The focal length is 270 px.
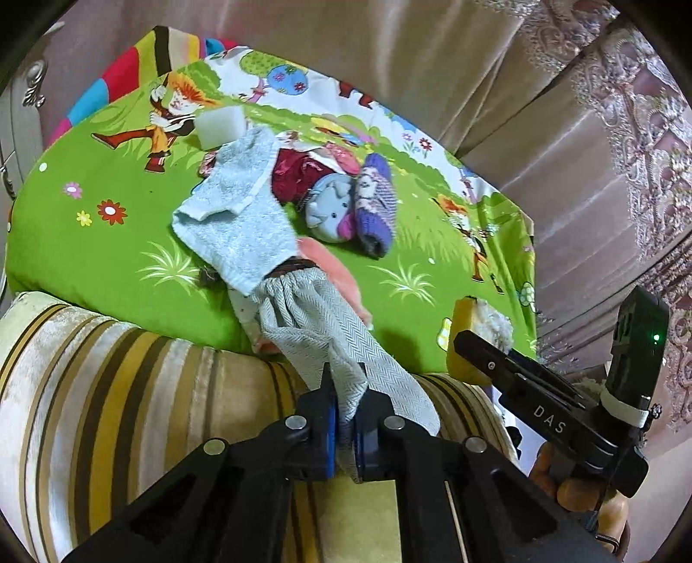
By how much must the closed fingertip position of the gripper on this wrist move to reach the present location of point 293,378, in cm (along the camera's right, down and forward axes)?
(-3.0, 1.5, 3.0)

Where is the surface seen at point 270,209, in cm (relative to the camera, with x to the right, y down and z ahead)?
(-5.6, -7.2, 20.1)

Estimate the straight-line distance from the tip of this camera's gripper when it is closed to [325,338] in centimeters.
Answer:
2.0

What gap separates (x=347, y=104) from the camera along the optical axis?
521 millimetres

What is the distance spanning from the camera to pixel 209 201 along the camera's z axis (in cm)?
20.1

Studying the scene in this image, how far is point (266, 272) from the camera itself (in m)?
0.170

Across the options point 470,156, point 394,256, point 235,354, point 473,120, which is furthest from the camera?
point 470,156

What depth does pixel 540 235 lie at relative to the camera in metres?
0.713

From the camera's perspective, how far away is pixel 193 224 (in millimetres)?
194

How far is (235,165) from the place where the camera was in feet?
0.706

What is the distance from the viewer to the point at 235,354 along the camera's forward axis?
6.56 inches

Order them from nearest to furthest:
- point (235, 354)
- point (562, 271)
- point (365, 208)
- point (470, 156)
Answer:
1. point (235, 354)
2. point (365, 208)
3. point (470, 156)
4. point (562, 271)

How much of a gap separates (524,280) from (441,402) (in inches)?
18.40

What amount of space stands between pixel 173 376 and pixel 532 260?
65.8 cm

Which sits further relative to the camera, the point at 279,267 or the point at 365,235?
the point at 365,235

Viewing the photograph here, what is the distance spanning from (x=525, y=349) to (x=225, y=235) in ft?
1.722

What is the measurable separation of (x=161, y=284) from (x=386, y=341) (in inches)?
8.38

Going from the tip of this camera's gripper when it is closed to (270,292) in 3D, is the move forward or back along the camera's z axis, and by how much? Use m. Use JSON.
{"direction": "forward", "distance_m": 0.033}

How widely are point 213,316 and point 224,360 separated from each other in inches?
2.08

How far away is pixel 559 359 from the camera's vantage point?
1.358m

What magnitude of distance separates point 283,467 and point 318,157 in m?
0.314

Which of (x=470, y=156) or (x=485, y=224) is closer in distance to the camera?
(x=485, y=224)

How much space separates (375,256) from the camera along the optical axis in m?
0.317

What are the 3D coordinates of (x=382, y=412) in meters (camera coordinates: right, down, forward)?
(0.014, 0.039, 0.085)

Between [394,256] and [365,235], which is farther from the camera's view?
[394,256]

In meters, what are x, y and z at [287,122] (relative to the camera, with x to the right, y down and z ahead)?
(-0.095, -0.316, 0.397)

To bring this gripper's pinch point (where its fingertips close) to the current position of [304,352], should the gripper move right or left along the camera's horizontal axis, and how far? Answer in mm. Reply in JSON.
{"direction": "left", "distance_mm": 20}
